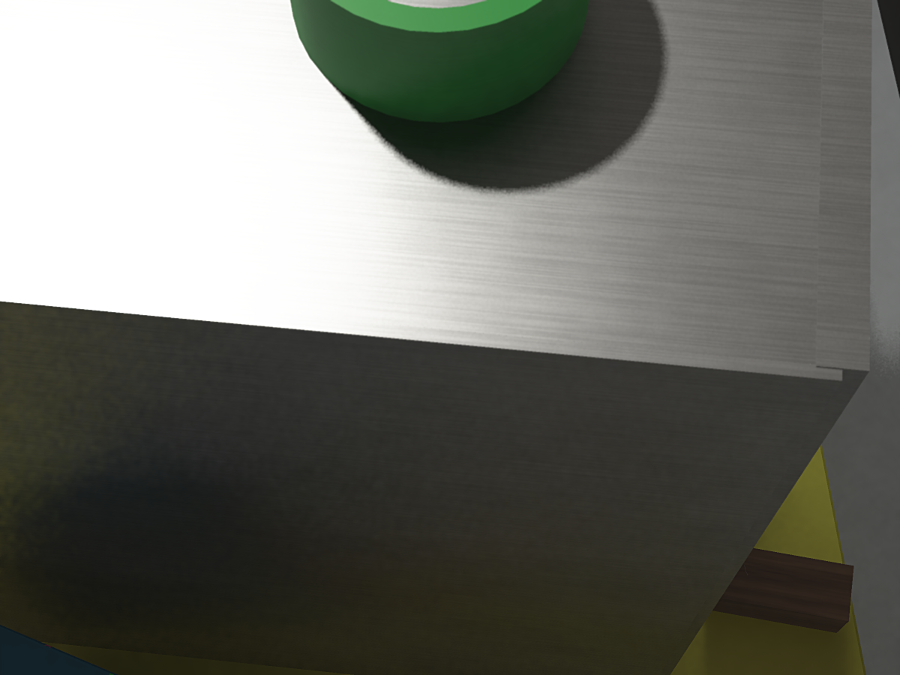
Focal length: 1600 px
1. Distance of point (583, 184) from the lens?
465 mm
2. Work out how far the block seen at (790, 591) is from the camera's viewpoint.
933 mm
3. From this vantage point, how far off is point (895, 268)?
1798 mm
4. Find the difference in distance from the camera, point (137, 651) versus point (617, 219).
492 mm
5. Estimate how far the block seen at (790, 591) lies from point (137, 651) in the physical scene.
388 mm
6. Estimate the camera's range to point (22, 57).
483 mm
